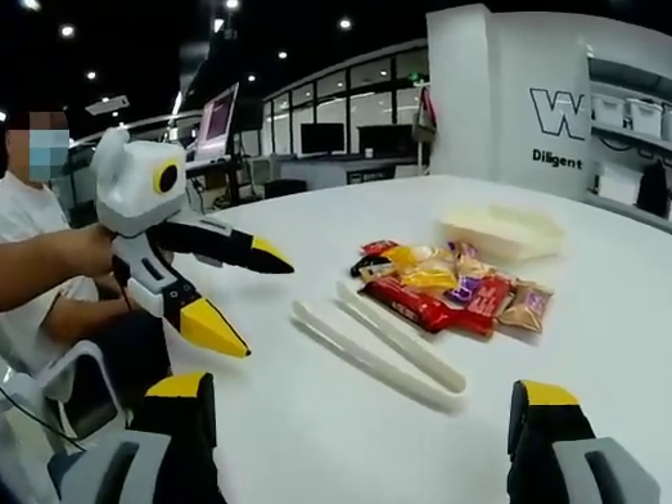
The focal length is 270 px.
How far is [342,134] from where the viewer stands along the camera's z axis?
2.923 metres

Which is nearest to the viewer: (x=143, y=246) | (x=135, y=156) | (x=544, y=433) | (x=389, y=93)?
(x=544, y=433)

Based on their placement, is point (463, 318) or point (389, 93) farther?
point (389, 93)

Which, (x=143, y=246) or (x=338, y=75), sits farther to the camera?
(x=338, y=75)

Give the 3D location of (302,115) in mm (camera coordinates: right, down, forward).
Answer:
(-714, -2767, 4969)

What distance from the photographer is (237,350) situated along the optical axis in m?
0.152

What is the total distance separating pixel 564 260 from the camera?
284 mm

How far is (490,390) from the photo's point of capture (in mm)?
131

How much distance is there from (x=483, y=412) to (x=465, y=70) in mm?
2914

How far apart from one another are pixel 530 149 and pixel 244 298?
2797 mm

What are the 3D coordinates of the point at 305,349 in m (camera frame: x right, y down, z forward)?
(-0.023, 0.070, 0.186)

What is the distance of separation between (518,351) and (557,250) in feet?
0.721

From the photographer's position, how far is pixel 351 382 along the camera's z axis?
0.154 metres

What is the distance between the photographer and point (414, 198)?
2.178 ft

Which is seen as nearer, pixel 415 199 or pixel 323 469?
pixel 323 469

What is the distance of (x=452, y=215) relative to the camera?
42.2cm

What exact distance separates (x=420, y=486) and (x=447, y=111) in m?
2.908

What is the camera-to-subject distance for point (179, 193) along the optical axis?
0.204 meters

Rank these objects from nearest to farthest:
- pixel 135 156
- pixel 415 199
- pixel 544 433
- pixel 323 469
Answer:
pixel 544 433 < pixel 323 469 < pixel 135 156 < pixel 415 199

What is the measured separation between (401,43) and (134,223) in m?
4.150

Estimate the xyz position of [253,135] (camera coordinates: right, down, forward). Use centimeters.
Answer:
(-172.9, -239.9, 506.7)

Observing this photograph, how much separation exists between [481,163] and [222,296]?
2648 mm

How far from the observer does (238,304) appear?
0.245 meters
